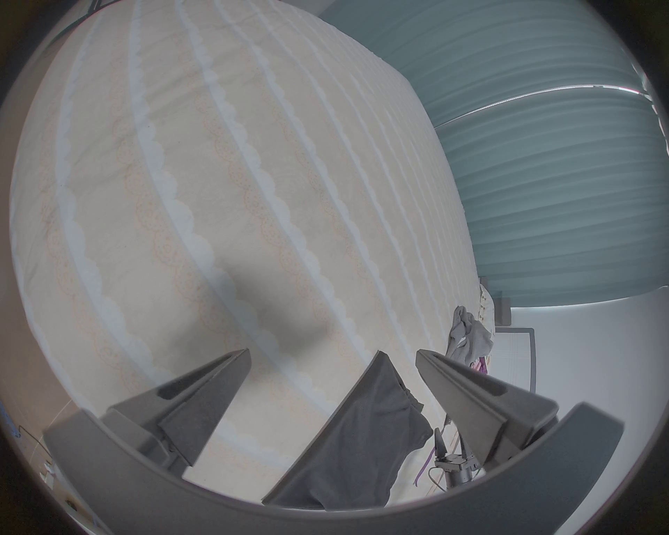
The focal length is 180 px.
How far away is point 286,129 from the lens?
0.17 meters

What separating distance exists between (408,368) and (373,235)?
0.796 ft

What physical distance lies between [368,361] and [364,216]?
7.52 inches

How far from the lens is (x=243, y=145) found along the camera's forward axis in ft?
0.44

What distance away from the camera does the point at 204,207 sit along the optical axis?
0.11 metres

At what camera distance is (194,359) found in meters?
0.10

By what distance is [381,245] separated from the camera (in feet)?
0.84

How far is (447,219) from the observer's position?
1.861ft

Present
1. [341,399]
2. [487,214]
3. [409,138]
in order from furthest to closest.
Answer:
[487,214] > [409,138] > [341,399]

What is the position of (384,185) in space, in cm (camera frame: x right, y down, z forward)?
(8.4, -13.8, 28.1)

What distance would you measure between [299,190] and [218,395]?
0.577 ft

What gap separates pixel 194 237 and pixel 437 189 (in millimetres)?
670

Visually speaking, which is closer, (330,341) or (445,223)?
(330,341)

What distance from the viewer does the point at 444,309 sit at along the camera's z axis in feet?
1.45

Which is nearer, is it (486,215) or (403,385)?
(403,385)

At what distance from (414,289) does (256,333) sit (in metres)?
0.28

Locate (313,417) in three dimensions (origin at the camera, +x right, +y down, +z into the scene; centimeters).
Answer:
(-2.1, 15.4, 15.3)

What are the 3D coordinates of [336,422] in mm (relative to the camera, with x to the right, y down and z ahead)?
(3, 170, 161)

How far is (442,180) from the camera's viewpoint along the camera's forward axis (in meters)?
0.63

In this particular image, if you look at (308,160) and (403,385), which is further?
(403,385)

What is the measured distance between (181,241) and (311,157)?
158 millimetres

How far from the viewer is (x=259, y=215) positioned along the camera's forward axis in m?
0.14

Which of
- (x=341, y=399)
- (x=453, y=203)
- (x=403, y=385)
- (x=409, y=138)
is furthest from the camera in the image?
(x=453, y=203)
